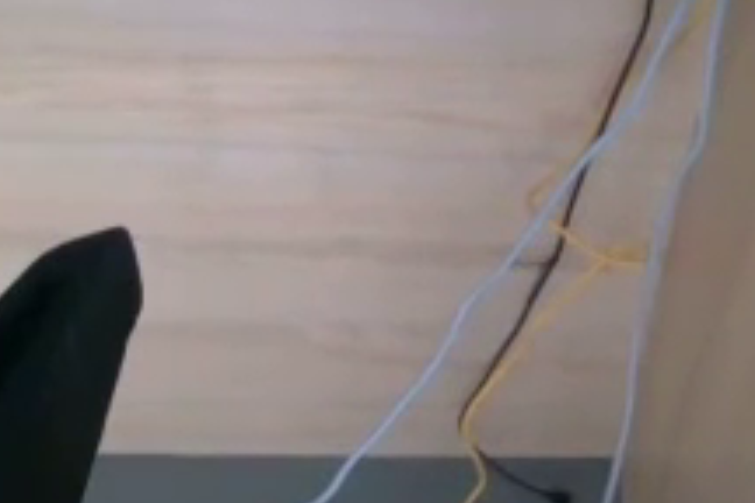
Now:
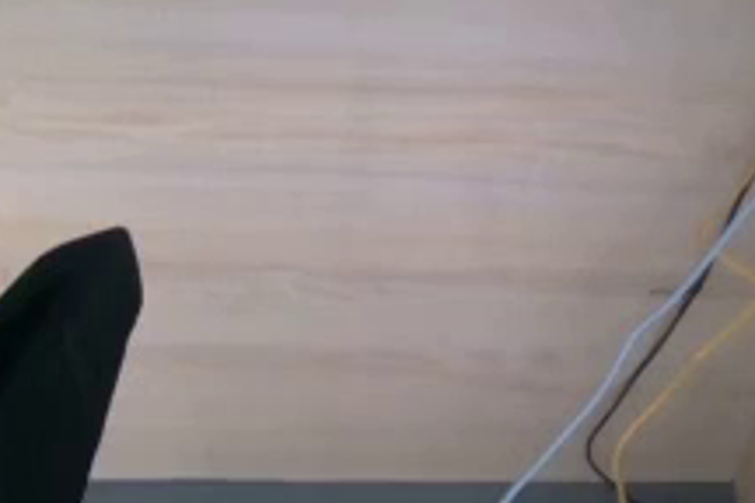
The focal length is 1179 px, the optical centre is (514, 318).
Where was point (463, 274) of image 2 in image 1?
[316, 245]
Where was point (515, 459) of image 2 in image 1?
[392, 433]
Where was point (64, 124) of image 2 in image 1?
out of view
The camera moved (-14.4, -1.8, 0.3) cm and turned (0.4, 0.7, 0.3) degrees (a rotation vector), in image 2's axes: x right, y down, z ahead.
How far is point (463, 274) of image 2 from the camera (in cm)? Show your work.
Match in image 1: (316, 245)
Lens distortion: small
Corrected for the turn = (316, 245) rotated by (-0.4, -0.7, -0.3) degrees = (301, 254)
Parallax in x = 301 - 463 = -162 px
Pixels from centre = 301 - 514 = -213 px
Depth = (focal length * move right - pixels from centre * move ahead) / parallax = (1179 * (-14.4) - (-213) * 0.3) / (-162) = (-16977.6 - (-63.9)) / (-162) = -16913.7 / (-162) = 104.4 cm
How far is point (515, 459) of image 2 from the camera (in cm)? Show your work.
Match in image 1: (392, 433)
Lens distortion: small
Corrected for the turn = (392, 433) rotated by (-0.4, -0.7, -0.3) degrees = (378, 442)
Parallax in x = 378 - 515 = -137 px
Pixels from centre = 378 - 514 = -136 px
Depth = (focal length * move right - pixels from centre * move ahead) / parallax = (1179 * (-14.4) - (-136) * 0.3) / (-137) = (-16977.6 - (-40.8)) / (-137) = -16936.8 / (-137) = 123.6 cm
